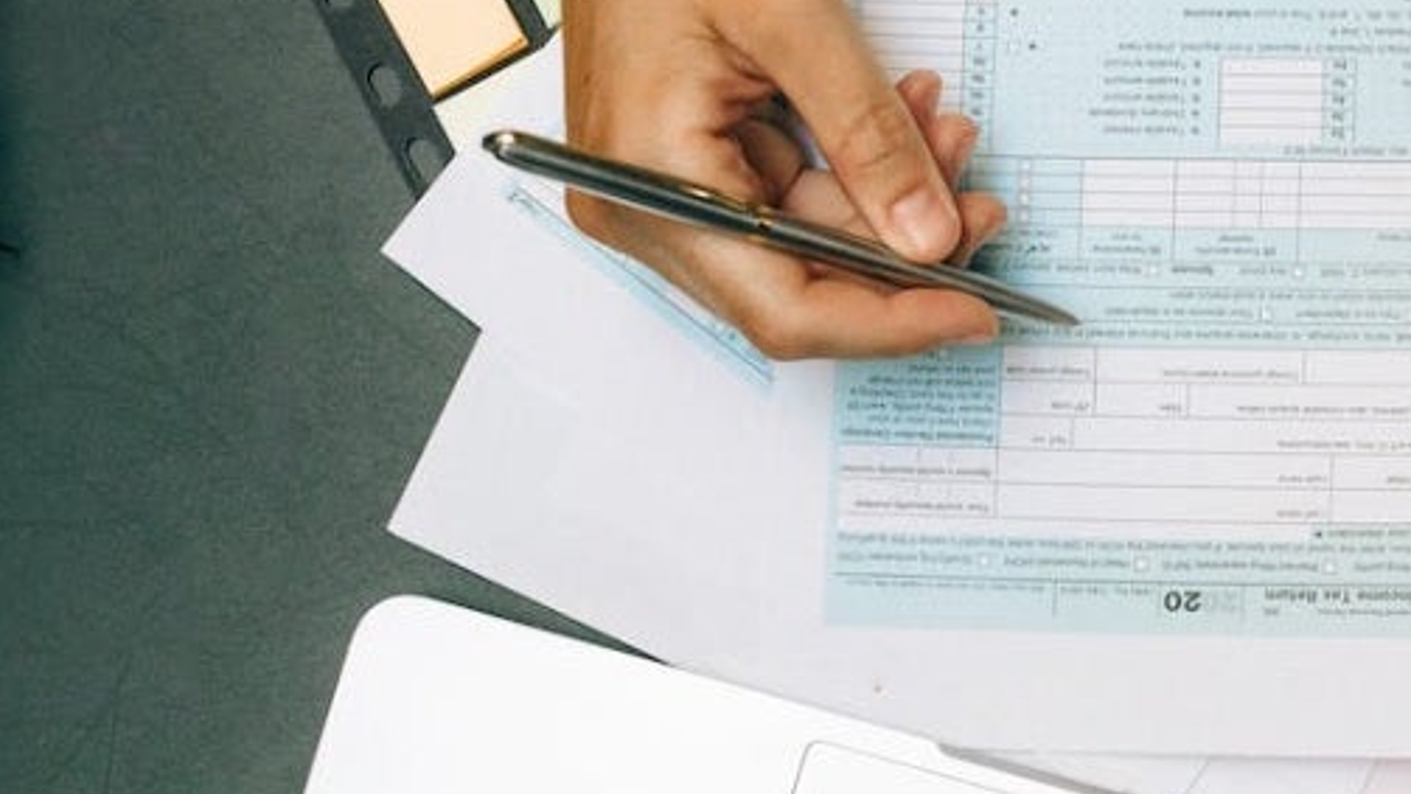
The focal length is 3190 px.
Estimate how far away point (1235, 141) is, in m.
0.740
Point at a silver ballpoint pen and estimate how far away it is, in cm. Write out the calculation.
Pixel: (753, 220)
Endpoints: (483, 141), (1078, 321)
Apparent size = √((1078 − 483)² + (321 − 141)²) = 622 px
Real size ≈ 13.1 cm
Distance = focal length × real size / apparent size = 3190 × 13.1 / 622 = 67.2 cm
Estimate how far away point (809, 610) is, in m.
0.747
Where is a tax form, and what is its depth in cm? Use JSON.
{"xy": [1266, 245], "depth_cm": 74.0}
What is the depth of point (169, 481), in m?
0.766
